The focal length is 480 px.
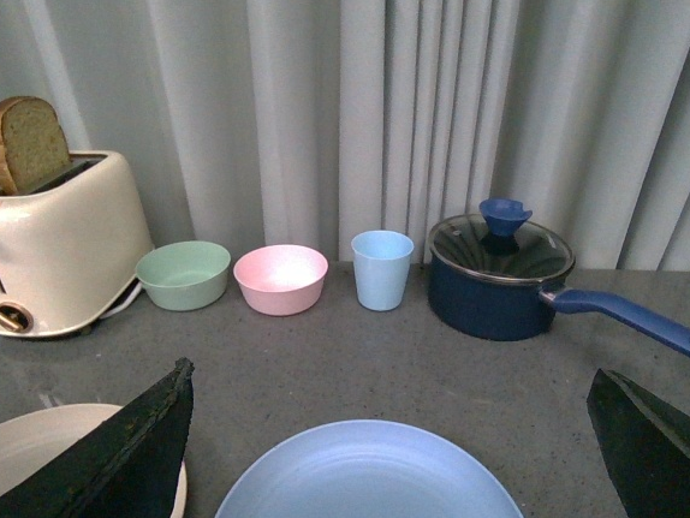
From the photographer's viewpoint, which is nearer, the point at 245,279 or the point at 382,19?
the point at 382,19

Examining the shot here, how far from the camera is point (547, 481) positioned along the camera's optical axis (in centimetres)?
38.4

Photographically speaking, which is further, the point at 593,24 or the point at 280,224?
the point at 280,224

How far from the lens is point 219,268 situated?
0.646 m

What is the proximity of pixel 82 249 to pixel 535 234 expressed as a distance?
1.725 feet

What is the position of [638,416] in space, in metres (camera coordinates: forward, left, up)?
(0.083, -0.052, -0.028)

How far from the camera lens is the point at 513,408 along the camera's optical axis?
45.5 cm

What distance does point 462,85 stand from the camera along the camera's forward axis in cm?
57.3

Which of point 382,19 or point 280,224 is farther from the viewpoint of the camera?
point 280,224

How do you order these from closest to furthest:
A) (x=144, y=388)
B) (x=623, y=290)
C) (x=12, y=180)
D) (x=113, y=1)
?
(x=144, y=388) < (x=12, y=180) < (x=113, y=1) < (x=623, y=290)

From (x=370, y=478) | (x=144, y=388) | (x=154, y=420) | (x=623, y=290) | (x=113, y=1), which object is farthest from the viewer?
(x=623, y=290)

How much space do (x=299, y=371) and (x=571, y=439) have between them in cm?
26.7

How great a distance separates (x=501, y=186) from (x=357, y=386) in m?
0.362

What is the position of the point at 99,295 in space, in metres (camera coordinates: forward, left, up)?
(0.555, 0.286, -0.042)

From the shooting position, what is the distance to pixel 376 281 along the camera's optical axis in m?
0.567

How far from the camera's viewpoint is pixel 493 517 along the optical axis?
1.126 feet

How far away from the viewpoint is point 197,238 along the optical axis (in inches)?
27.40

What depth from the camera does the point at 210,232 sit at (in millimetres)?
694

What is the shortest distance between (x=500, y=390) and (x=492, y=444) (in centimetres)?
7.1

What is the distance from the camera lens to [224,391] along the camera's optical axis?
0.475m

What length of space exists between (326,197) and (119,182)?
0.271m

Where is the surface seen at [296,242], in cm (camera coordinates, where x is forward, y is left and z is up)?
(69.0, 7.0, 2.4)

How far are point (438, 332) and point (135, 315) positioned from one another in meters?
0.368
